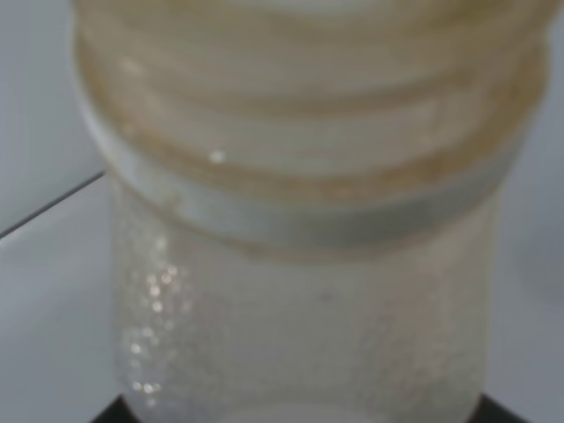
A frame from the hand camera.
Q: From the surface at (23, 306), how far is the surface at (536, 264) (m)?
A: 0.402
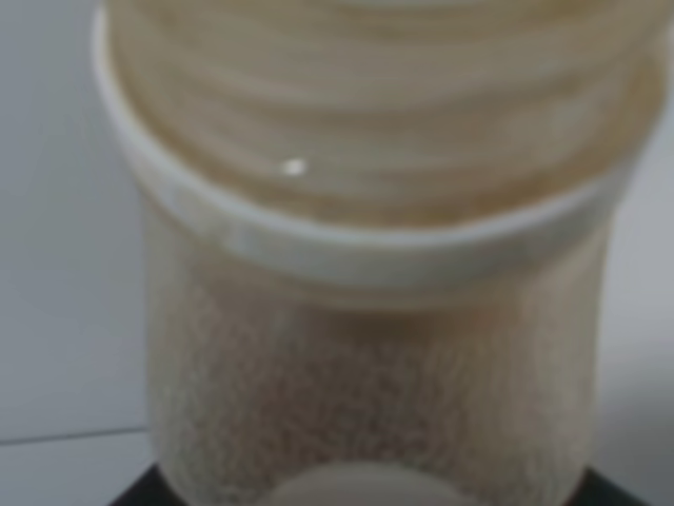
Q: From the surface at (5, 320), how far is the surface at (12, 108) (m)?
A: 0.116
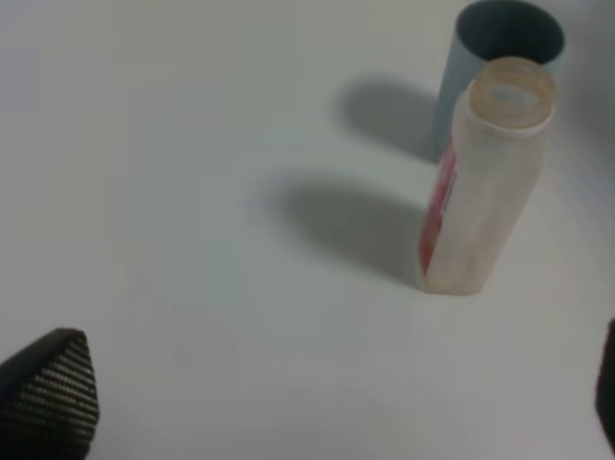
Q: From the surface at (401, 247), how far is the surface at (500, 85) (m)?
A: 0.136
